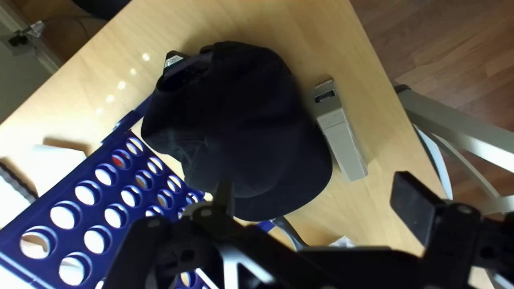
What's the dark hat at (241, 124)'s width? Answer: ~16.8 cm
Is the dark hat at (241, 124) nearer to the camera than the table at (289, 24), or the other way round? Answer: the dark hat
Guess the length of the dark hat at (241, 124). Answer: ~27.5 cm
